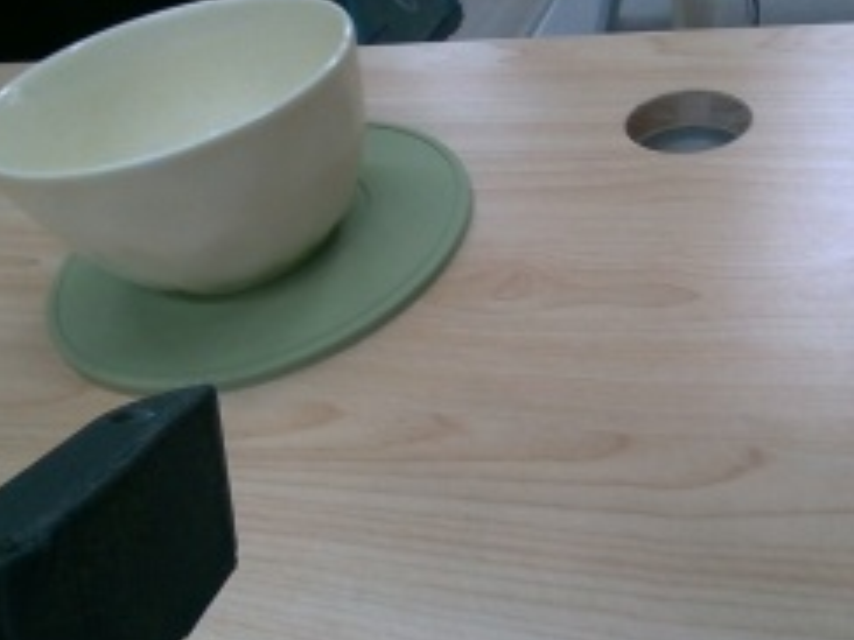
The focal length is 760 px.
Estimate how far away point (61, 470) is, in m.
0.07
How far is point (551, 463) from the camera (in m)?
0.20
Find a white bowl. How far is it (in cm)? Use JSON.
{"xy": [197, 113], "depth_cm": 29.6}
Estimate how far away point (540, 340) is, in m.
0.23
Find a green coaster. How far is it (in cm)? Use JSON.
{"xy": [148, 340], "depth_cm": 25.2}
